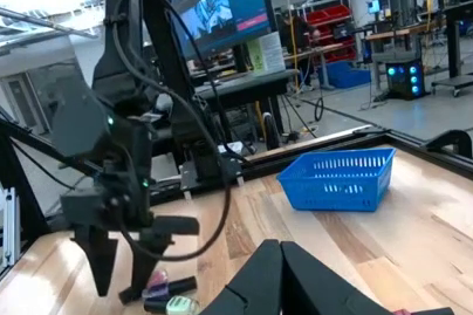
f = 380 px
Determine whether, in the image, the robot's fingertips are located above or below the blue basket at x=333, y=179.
In the image, the robot's fingertips are below the blue basket at x=333, y=179.

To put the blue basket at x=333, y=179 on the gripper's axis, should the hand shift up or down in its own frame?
Move the gripper down.

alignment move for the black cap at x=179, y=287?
Slide 8.7 centimeters left and 20.4 centimeters down.

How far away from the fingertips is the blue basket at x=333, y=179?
42.6 centimeters from the fingertips.

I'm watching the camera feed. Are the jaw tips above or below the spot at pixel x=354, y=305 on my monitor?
In the photo, the jaw tips are above the spot at pixel x=354, y=305.

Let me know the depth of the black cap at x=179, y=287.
Approximately 43.9 centimeters.

